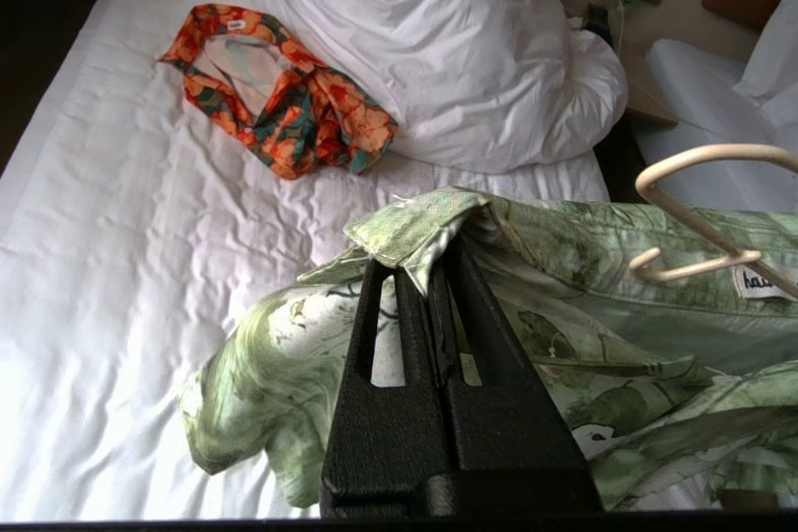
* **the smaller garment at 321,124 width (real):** 0.21 metres
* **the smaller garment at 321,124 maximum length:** 0.45 metres
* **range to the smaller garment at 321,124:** 0.88 metres
